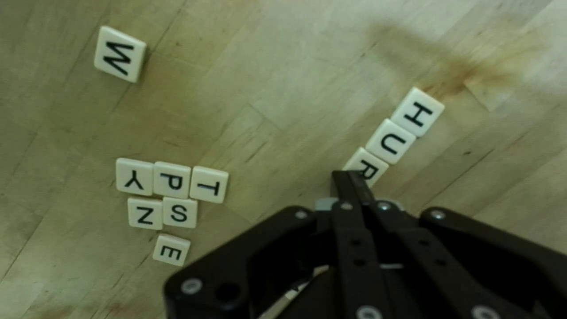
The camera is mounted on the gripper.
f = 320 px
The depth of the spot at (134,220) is 18.2 centimetres.
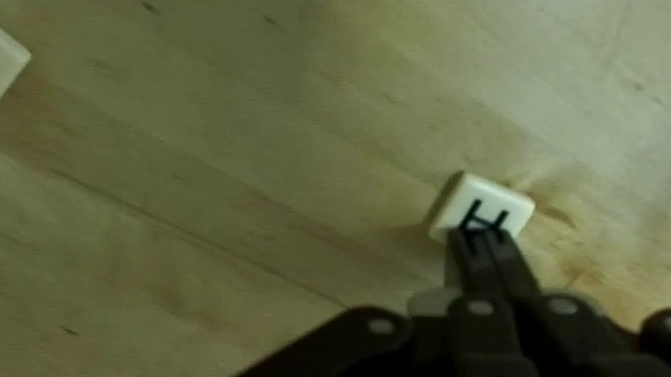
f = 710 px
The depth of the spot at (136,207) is 17.5 centimetres.
